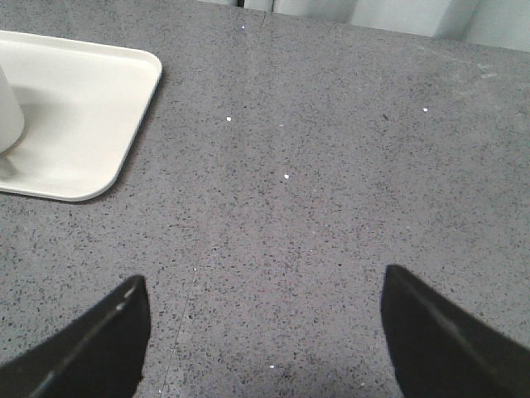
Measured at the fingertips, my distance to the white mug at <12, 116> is 37.9 cm.
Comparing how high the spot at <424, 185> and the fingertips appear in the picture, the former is higher.
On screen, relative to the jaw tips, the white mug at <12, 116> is higher.
